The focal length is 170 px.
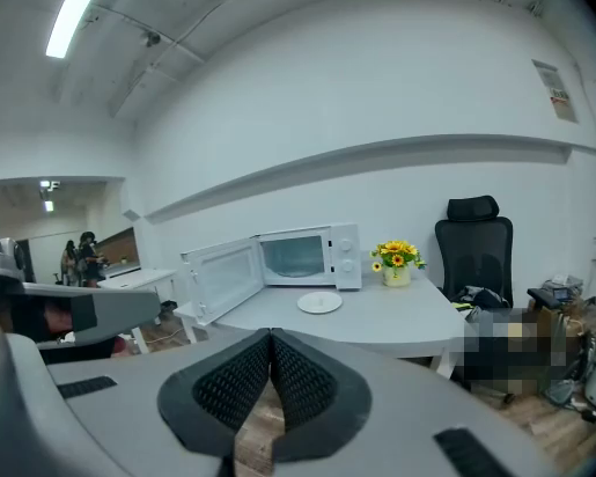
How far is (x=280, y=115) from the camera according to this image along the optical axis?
3.945 feet

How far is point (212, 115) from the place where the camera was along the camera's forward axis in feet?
4.557

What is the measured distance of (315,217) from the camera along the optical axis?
1.396 metres

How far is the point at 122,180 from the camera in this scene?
181.7 cm

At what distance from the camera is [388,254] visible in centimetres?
61.9

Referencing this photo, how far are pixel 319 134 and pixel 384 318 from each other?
118.1 centimetres

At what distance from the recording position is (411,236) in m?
1.188

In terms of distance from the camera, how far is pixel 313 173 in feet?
4.435

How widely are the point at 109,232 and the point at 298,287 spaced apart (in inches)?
176.45

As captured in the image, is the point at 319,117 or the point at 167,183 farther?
the point at 167,183

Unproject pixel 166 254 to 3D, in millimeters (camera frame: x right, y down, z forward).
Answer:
(-1908, 229, 2110)

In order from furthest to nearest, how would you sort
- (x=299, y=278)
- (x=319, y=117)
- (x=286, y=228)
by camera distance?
(x=286, y=228), (x=319, y=117), (x=299, y=278)

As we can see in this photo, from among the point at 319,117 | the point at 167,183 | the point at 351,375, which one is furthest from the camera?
the point at 167,183

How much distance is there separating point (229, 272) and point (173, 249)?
2035mm

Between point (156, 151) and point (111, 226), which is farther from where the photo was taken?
point (111, 226)

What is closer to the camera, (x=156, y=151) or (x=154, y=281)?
(x=154, y=281)

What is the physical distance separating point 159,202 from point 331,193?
2.105 metres

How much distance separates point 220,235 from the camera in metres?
1.723

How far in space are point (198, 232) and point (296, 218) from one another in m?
1.209

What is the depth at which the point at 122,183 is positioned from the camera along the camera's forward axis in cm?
185.6

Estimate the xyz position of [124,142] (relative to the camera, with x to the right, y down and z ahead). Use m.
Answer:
(-2.618, -1.523, 1.717)

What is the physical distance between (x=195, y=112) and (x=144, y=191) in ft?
4.643

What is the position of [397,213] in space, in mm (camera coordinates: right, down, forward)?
(722, -178, 1203)
